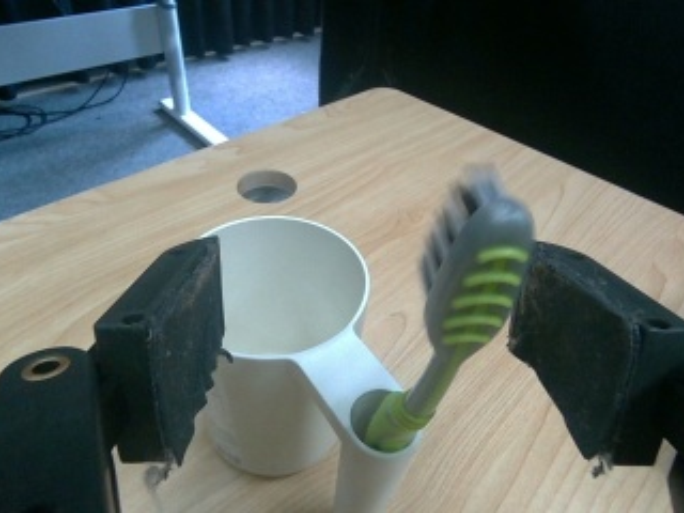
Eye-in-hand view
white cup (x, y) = x=287, y=330
